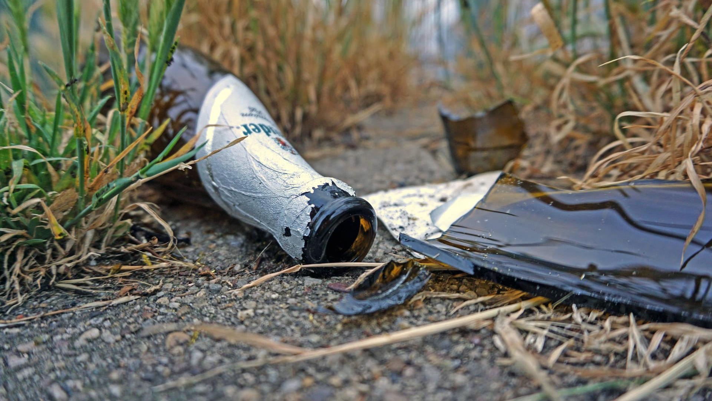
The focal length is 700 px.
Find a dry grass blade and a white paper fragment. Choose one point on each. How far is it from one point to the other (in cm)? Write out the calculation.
Dry grass blade: pixel (362, 342), depth ≈ 19.4 cm
White paper fragment: pixel (426, 202), depth ≈ 31.0 cm
Offset across the image ≈ 4.8 cm
Depth offset = 31.0 − 19.4 = 11.6 cm
Distance = √(offset across the image² + depth offset²) = √(4.8² + 11.6²) = 12.6 cm
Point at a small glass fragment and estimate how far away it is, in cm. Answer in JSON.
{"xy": [384, 288], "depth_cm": 21.9}
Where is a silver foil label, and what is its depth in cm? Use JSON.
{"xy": [255, 166], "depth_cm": 25.1}
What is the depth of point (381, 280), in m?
0.223
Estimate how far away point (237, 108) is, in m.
0.274
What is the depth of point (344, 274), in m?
0.241
